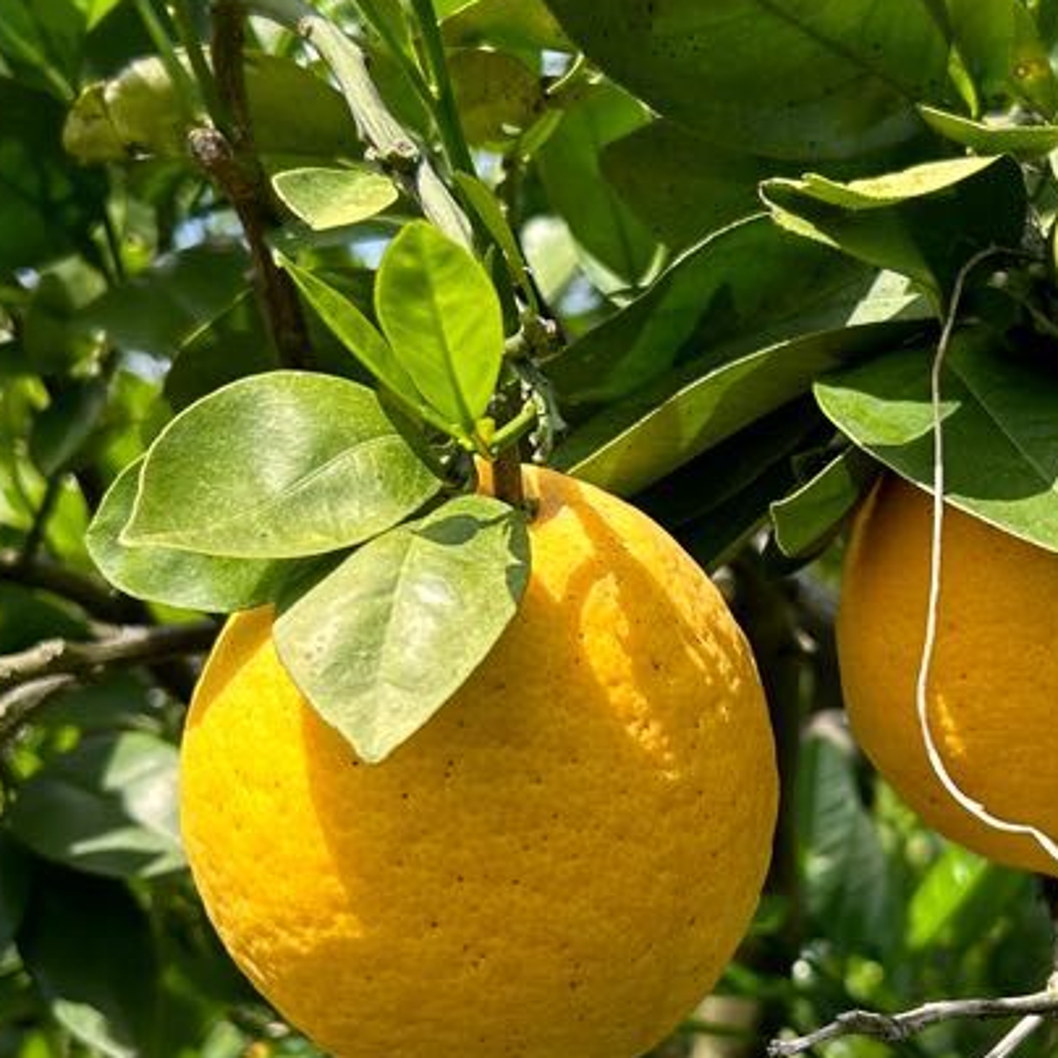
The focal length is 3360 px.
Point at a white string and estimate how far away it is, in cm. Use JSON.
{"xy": [933, 621], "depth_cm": 48.9}
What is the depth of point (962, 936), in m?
0.839
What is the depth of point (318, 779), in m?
0.469
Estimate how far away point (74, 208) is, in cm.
69.0
